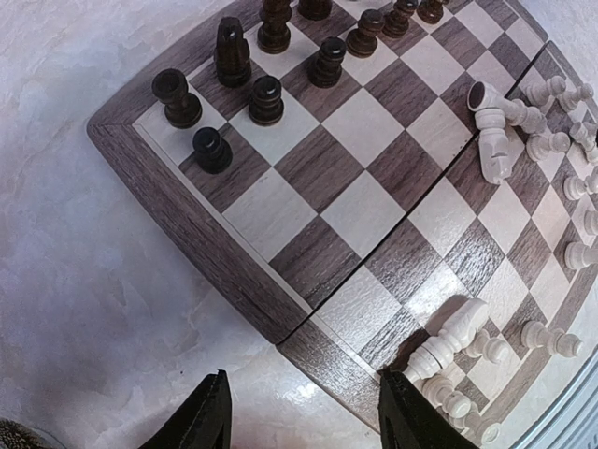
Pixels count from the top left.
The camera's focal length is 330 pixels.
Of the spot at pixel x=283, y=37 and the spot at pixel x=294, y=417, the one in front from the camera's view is the spot at pixel x=283, y=37.
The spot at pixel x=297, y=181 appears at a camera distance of 14.5 cm.
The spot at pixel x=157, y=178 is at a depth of 13.8 cm.
